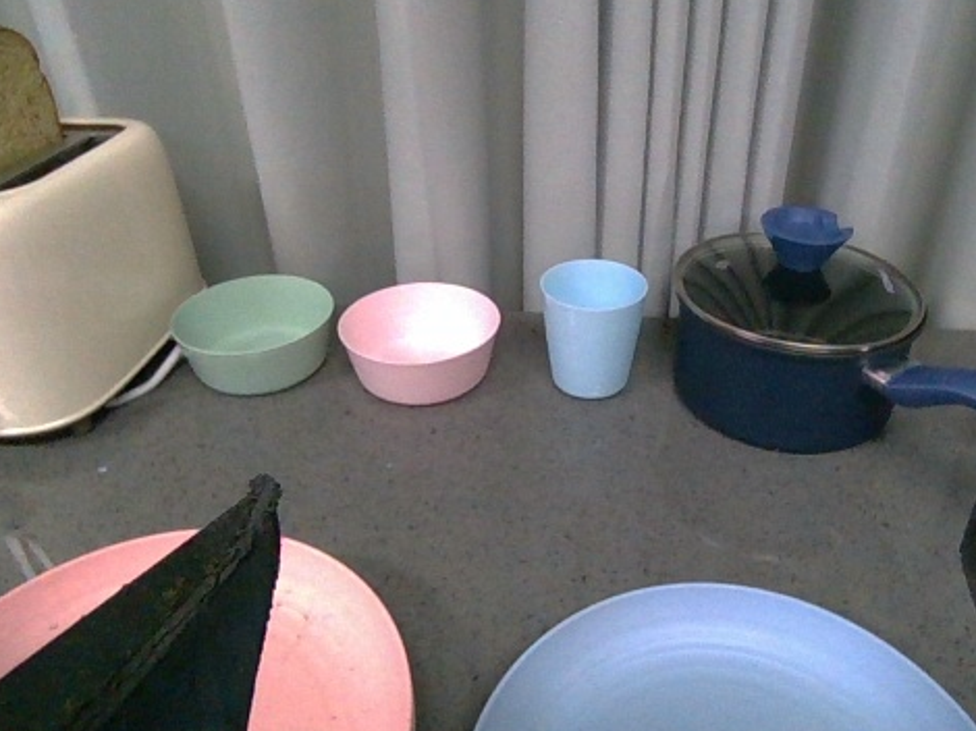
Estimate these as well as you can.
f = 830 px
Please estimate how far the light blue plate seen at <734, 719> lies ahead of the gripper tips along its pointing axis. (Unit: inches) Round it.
6 in
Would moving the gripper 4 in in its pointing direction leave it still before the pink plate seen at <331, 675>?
yes
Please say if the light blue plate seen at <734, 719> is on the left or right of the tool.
right
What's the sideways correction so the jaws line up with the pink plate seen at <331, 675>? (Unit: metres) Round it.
left 0.11 m
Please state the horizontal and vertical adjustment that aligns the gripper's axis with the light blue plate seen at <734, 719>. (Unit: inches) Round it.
right 3 in and down 11 in
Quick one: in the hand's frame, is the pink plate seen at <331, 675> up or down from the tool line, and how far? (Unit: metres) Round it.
down 0.26 m
